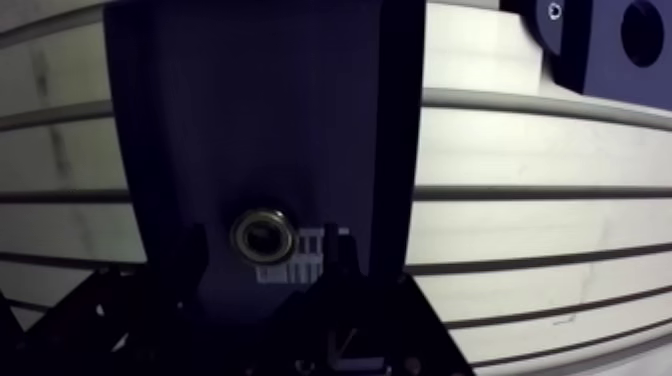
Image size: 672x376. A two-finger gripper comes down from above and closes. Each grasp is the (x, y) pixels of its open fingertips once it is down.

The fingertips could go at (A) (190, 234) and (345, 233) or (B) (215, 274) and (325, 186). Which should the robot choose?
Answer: A

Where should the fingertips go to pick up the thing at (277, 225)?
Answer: [[213, 221], [322, 247]]

